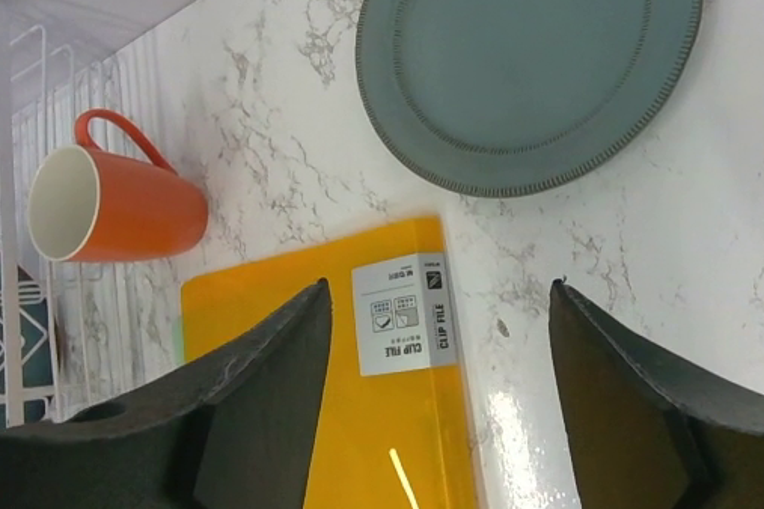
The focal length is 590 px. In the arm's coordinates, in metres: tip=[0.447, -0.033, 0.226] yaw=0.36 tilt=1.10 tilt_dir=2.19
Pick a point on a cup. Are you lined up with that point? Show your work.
Cup: pixel (103, 207)
Where the gripper would land if it went straight down: (605, 310)
Offset right in the picture ≈ -0.304 m
Offset up in the picture ≈ 0.070 m
Picture right, in the arm's axes = (cos(yaw), sin(yaw)) = (cos(0.36), sin(0.36)) = (0.936, 0.352)
Picture up, in the arm's axes = (-sin(yaw), cos(yaw)) = (-0.352, 0.936)
Move = offset right * picture right + offset up * picture up = -0.304 * (0.936, 0.352) + 0.070 * (-0.352, 0.936) = (-0.309, -0.041) m
Goal = tip + move = (0.447, -0.033) + (-0.309, -0.041) = (0.138, -0.074) m
Length of the move = sqrt((-0.309)^2 + (-0.041)^2) = 0.312 m
Lined up (within 0.02 m)? 0.312 >= 0.02, so no
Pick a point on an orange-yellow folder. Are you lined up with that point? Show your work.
Orange-yellow folder: pixel (386, 422)
Where the gripper would land if it went straight down: (605, 310)
Offset right in the picture ≈ -0.135 m
Offset up in the picture ≈ -0.068 m
Picture right, in the arm's axes = (cos(yaw), sin(yaw)) = (cos(0.36), sin(0.36)) = (0.936, 0.352)
Picture up, in the arm's axes = (-sin(yaw), cos(yaw)) = (-0.352, 0.936)
Move = offset right * picture right + offset up * picture up = -0.135 * (0.936, 0.352) + (-0.068) * (-0.352, 0.936) = (-0.102, -0.111) m
Goal = tip + move = (0.447, -0.033) + (-0.102, -0.111) = (0.345, -0.144) m
Length of the move = sqrt((-0.102)^2 + (-0.111)^2) = 0.151 m
Lined up (within 0.02 m)? 0.151 >= 0.02, so no
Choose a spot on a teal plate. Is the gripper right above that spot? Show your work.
Teal plate: pixel (531, 15)
Where the gripper would land if it went straight down: (605, 310)
Offset right in the picture ≈ -0.032 m
Offset up in the picture ≈ 0.181 m
Picture right, in the arm's axes = (cos(yaw), sin(yaw)) = (cos(0.36), sin(0.36)) = (0.936, 0.352)
Picture up, in the arm's axes = (-sin(yaw), cos(yaw)) = (-0.352, 0.936)
Move = offset right * picture right + offset up * picture up = -0.032 * (0.936, 0.352) + 0.181 * (-0.352, 0.936) = (-0.094, 0.158) m
Goal = tip + move = (0.447, -0.033) + (-0.094, 0.158) = (0.353, 0.125) m
Length of the move = sqrt((-0.094)^2 + 0.158^2) = 0.184 m
Lined up (within 0.02 m)? 0.184 >= 0.02, so no
